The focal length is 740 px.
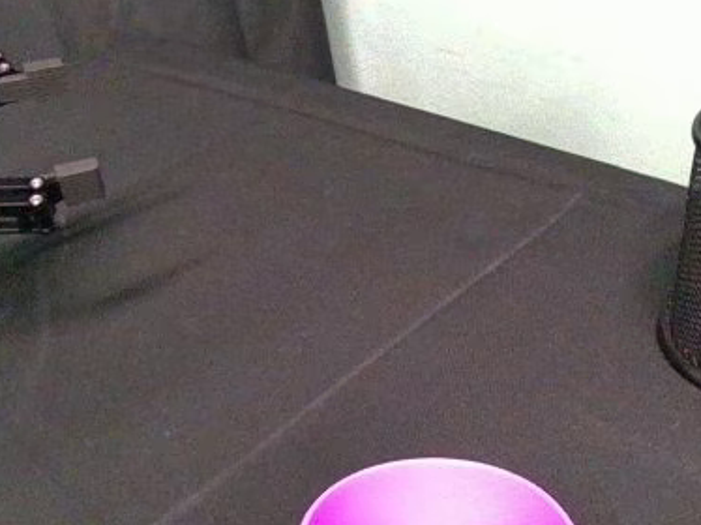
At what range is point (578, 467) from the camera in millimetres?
269

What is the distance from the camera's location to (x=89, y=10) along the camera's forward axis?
0.808 meters

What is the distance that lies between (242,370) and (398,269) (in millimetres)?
103

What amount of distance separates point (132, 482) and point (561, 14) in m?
0.644

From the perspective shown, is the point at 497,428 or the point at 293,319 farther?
the point at 293,319

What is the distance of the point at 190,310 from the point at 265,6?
1.971 feet

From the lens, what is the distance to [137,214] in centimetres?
49.5

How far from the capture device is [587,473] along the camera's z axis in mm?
267

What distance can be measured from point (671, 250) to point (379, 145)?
0.734 feet

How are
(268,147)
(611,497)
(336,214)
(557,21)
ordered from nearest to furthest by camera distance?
(611,497) < (336,214) < (268,147) < (557,21)

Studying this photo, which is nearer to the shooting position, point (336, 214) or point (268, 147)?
point (336, 214)

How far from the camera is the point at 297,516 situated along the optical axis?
0.888ft

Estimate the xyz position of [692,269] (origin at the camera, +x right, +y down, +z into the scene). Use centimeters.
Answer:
(13.3, 0.3, 28.2)

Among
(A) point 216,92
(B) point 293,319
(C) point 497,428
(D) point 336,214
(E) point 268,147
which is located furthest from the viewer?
(A) point 216,92

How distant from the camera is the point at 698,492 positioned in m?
0.252

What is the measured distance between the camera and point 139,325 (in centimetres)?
39.0

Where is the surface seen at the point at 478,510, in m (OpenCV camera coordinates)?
(0.027, 0.053, 0.153)

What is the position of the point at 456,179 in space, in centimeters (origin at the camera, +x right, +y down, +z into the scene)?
(6.7, -5.2, 46.7)

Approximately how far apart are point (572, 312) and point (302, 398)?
0.435 ft

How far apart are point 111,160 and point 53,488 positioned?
0.326 metres

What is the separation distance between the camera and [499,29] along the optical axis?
0.828m

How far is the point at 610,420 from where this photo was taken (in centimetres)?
28.6
